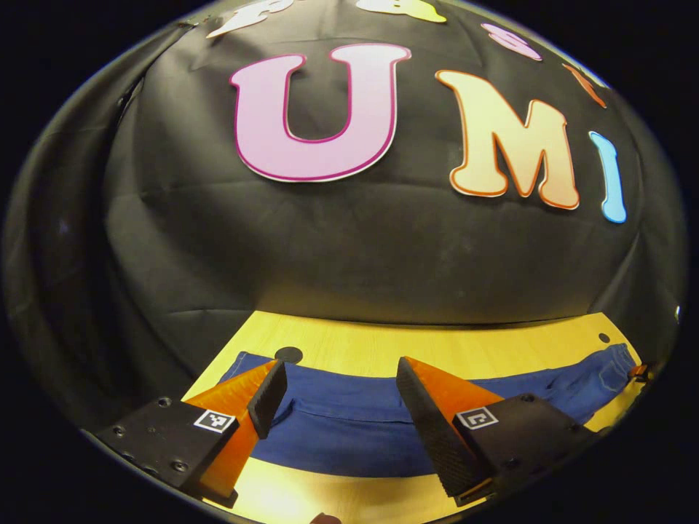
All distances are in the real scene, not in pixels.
The vector from the spot at 160,332 to the spot at 225,118 has a length of 27.7 inches.
Of the spot at 371,424 and the spot at 166,157, the shallower in depth is the spot at 371,424.
The distance between the lens and the spot at 438,203 is 14.3 inches.
The depth of the spot at 160,332 is 20.8 inches.
The distance from the spot at 468,322 to the spot at 438,203 is 12.8 inches.
Out of the spot at 225,118 and the spot at 468,322, closest to the camera is the spot at 225,118.
The distance of the spot at 451,287 from the spot at 166,157 is about 27.9 inches.
In this image, the depth of the spot at 451,287 is roughly 17.3 inches.
